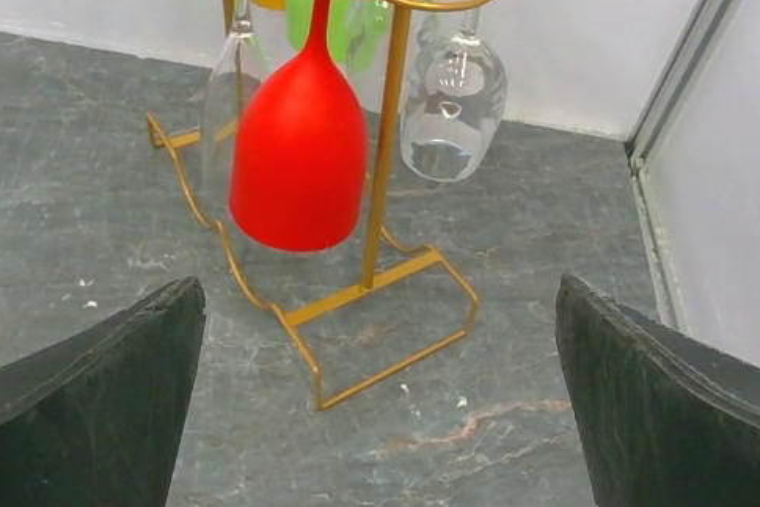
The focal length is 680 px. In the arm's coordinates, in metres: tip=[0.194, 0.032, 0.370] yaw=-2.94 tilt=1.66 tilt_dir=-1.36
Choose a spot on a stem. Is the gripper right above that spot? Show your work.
Stem: at (471, 25)
Spot straight below the gripper: below the picture
Offset right in the picture: about 0.065 m
Offset up in the picture: about 0.274 m
Picture right, in the arm's axes = (cos(yaw), sin(yaw)) = (cos(-2.94), sin(-2.94)) = (-0.980, -0.200)
Picture up, in the arm's axes = (-sin(yaw), cos(yaw)) = (0.200, -0.980)
Move = offset right * picture right + offset up * picture up = 0.065 * (-0.980, -0.200) + 0.274 * (0.200, -0.980) = (-0.009, -0.282) m
Target = tip + move = (0.194, 0.032) + (-0.009, -0.282) = (0.185, -0.250) m
Length of the move = sqrt((-0.009)^2 + (-0.282)^2) = 0.282 m
Lined up (within 0.02 m)? 0.282 >= 0.02, so no
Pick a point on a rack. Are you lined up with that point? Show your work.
Rack: at (426, 256)
Spot straight below the gripper: below the picture
Offset right in the picture: about 0.075 m
Offset up in the picture: about 0.287 m
Picture right, in the arm's axes = (cos(yaw), sin(yaw)) = (cos(-2.94), sin(-2.94)) = (-0.980, -0.200)
Picture up, in the arm's axes = (-sin(yaw), cos(yaw)) = (0.200, -0.980)
Move = offset right * picture right + offset up * picture up = 0.075 * (-0.980, -0.200) + 0.287 * (0.200, -0.980) = (-0.016, -0.296) m
Target = tip + move = (0.194, 0.032) + (-0.016, -0.296) = (0.178, -0.264) m
Length of the move = sqrt((-0.016)^2 + (-0.296)^2) = 0.296 m
Lined up (within 0.02 m)? 0.296 >= 0.02, so no
